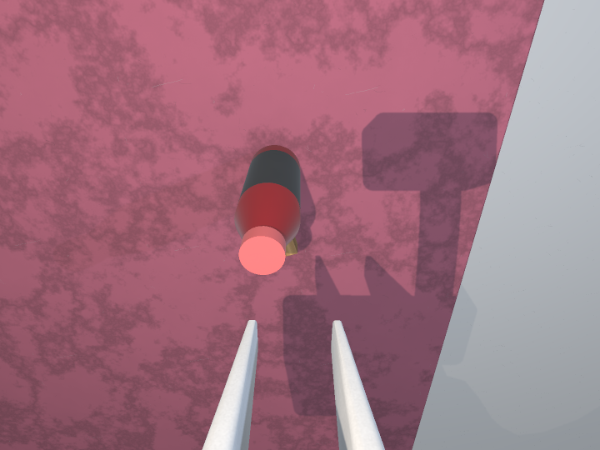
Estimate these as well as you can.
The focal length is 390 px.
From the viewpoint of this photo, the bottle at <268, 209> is 27.2 centimeters away.
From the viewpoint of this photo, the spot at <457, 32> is 33.1 centimeters away.
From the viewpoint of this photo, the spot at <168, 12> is 32.4 centimeters away.
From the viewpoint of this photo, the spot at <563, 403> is 169.1 centimeters away.
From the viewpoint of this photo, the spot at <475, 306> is 143.0 centimeters away.
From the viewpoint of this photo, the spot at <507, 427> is 177.1 centimeters away.
